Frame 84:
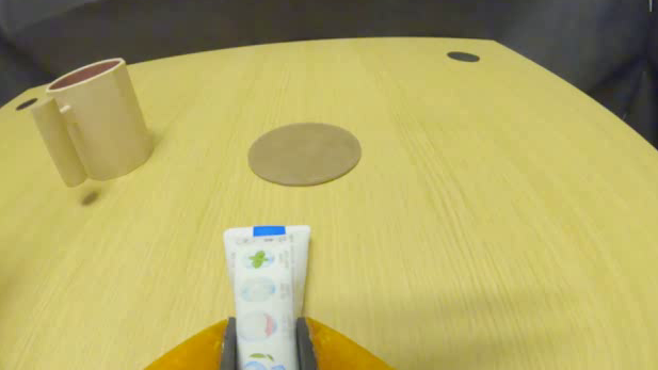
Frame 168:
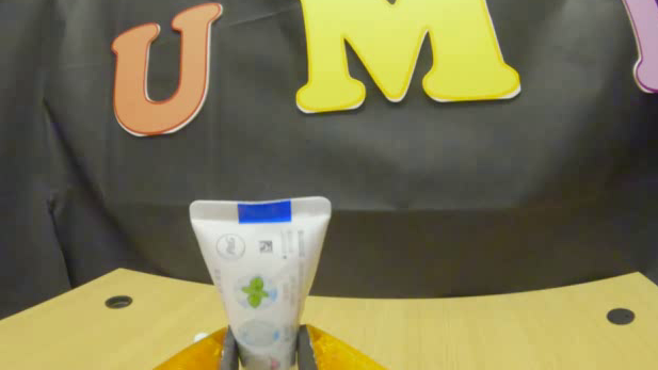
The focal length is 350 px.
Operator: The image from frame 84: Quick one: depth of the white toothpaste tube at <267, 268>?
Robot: The white toothpaste tube at <267, 268> sits about 14.5 cm away.
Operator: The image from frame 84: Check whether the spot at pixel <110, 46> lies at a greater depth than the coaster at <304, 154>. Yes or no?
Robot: yes
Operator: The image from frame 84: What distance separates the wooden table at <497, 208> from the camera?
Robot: Roughly 20.8 cm.
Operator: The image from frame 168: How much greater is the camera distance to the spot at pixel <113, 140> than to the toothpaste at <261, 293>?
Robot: That's about 53.8 cm.
